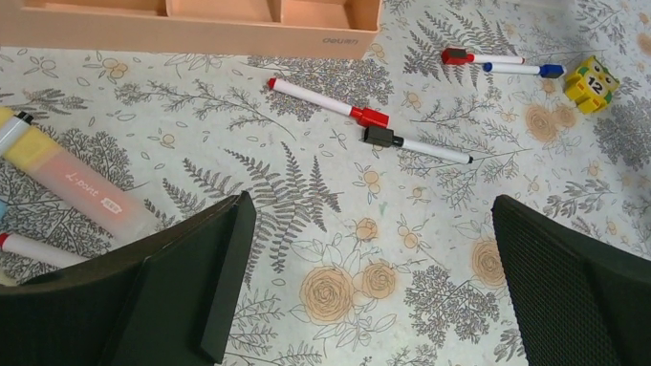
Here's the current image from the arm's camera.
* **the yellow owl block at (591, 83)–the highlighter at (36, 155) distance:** 51.3 centimetres.
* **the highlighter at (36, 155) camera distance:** 24.5 centimetres.
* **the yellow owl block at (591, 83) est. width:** 5.4 centimetres.
